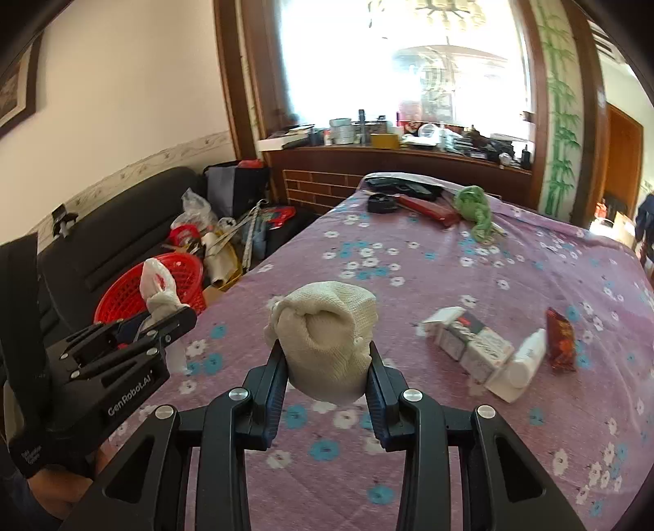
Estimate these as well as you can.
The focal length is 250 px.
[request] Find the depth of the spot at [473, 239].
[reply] 396 mm
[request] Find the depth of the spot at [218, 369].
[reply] 240 mm
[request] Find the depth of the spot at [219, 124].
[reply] 1322 mm
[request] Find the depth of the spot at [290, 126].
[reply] 1166 mm
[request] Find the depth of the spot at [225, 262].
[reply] 846 mm
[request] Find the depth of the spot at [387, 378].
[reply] 89 mm
